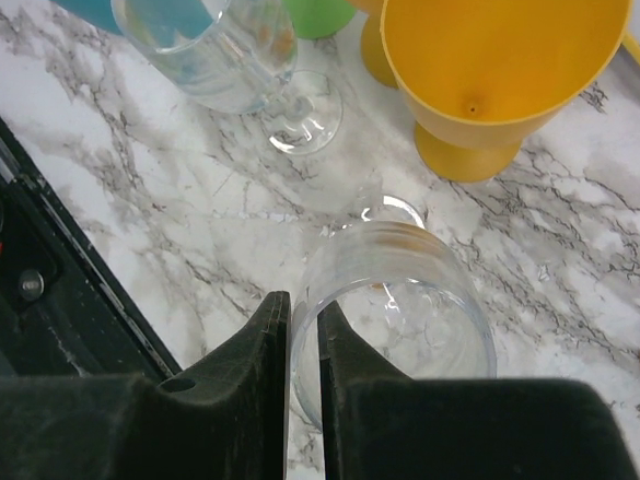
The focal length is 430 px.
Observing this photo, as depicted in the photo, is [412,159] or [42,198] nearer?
[412,159]

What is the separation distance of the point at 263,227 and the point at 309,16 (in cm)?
17.3

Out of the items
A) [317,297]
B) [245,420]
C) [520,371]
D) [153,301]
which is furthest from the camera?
[153,301]

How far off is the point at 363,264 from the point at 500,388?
111mm

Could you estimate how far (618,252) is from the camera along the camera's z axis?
287 millimetres

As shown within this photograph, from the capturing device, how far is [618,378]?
28.5 cm

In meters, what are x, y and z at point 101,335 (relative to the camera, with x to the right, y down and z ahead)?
(-0.204, 0.089, 0.396)

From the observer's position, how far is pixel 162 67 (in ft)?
0.618

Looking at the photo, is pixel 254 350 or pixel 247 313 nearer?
pixel 254 350

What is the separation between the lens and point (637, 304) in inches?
11.15

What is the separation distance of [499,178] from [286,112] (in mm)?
173

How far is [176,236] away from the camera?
0.375 metres

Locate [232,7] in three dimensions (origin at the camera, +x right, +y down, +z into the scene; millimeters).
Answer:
(-35, -92, 170)

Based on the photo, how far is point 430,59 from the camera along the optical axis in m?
0.212

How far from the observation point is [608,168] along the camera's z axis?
28.9 centimetres

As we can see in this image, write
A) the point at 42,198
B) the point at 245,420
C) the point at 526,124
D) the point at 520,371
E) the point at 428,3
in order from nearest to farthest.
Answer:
the point at 245,420, the point at 526,124, the point at 428,3, the point at 520,371, the point at 42,198

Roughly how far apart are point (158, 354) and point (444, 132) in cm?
31.8

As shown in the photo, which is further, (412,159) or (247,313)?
(247,313)

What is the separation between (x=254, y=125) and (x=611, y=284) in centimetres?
29.0

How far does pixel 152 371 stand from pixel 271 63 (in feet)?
0.972

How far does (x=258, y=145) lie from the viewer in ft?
1.168

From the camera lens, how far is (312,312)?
0.132 metres

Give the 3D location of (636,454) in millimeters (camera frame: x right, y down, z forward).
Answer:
(213, 144, 282)
